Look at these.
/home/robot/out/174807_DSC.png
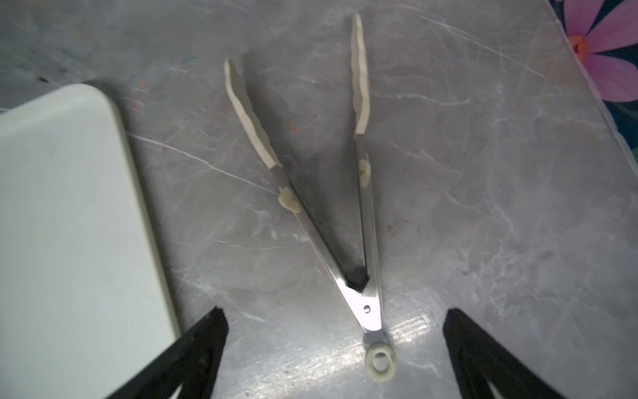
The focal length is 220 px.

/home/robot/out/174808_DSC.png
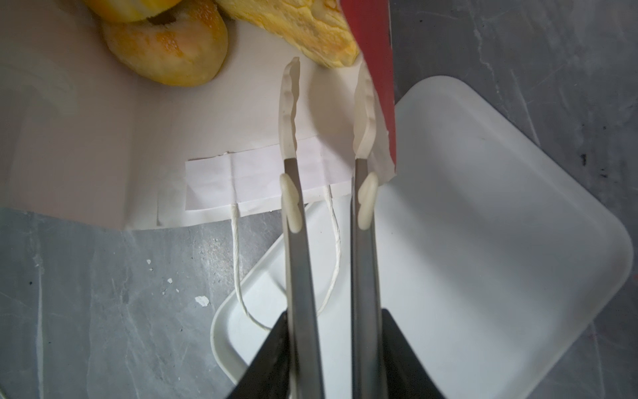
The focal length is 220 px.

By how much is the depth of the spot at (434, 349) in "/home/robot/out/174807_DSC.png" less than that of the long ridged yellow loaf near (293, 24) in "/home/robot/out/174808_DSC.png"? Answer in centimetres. 8.1
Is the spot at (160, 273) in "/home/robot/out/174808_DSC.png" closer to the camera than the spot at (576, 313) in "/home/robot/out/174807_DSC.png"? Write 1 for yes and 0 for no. 0
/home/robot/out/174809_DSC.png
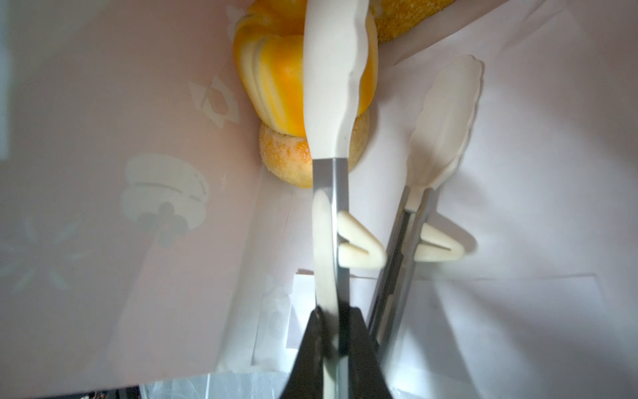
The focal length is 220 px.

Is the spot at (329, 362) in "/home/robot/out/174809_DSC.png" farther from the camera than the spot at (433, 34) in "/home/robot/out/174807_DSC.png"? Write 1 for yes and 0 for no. 0
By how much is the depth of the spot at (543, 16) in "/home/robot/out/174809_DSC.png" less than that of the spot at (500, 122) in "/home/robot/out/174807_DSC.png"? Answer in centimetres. 5.3
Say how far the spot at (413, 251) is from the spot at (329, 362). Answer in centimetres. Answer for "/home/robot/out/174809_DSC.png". 7.5
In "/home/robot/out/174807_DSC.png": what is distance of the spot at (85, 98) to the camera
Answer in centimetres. 20.2
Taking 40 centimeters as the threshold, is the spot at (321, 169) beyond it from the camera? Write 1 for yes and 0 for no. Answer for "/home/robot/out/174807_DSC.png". 0
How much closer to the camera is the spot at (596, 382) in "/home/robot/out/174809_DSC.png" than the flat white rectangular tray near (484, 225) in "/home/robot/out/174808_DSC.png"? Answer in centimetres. 9.6
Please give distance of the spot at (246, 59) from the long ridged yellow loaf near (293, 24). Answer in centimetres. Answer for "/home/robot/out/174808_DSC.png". 6.0
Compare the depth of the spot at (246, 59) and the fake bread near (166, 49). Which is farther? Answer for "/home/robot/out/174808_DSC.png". spot at (246, 59)
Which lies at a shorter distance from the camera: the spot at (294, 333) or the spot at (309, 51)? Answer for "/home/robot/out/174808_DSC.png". spot at (294, 333)
